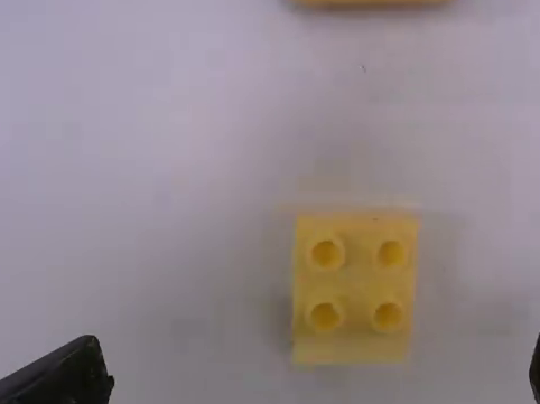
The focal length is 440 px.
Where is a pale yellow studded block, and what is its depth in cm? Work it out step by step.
Pixel: (353, 257)
Edges: (292, 287), (413, 287)
Size in pixels = 413 − 292 = 121 px
Actual size ≈ 3.2 cm
Distance = focal length × actual size / size in pixels = 440 × 3.2 / 121 = 11.6 cm
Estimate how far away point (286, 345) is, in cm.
13.9
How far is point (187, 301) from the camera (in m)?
0.135
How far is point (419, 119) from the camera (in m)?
0.130
